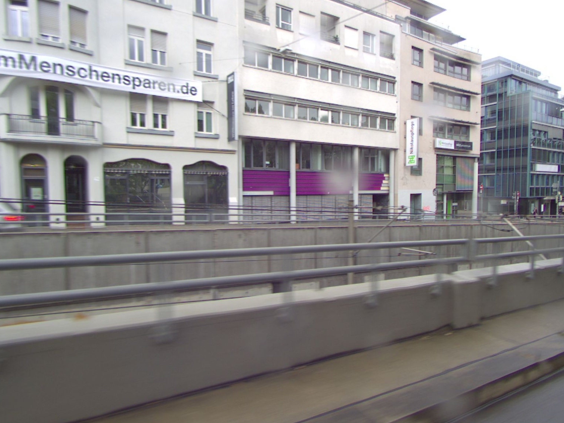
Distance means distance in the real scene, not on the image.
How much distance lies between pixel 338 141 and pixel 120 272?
22.8m

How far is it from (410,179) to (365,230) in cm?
2135

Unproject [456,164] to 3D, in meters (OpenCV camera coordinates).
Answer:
(18.46, -4.84, 38.91)

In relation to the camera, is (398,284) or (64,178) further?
(64,178)

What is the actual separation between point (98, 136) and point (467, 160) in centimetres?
3637

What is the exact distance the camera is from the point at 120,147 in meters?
19.9

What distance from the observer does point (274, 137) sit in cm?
2638

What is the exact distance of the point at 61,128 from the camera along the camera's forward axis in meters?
18.3

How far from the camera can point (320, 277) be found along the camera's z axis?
13.6 m

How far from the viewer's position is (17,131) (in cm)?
1681

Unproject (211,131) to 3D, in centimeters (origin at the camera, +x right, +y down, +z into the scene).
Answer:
(-451, -490, 2307)

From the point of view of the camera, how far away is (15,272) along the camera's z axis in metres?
8.61

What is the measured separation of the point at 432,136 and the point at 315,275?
27240mm

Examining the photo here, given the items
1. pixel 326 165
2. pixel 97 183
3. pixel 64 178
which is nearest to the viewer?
pixel 97 183

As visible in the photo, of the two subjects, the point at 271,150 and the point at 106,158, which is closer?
the point at 106,158

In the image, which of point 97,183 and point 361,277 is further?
point 97,183

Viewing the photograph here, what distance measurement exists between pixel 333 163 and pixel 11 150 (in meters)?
26.6

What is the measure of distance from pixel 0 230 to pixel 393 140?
29102mm

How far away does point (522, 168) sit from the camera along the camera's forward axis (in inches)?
1862

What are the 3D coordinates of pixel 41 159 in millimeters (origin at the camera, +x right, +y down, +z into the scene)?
(-12299, -2547, 18369)

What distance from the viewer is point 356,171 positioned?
3107 cm

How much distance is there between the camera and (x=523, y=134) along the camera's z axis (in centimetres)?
4736

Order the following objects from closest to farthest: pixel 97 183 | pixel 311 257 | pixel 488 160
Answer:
pixel 311 257 < pixel 97 183 < pixel 488 160
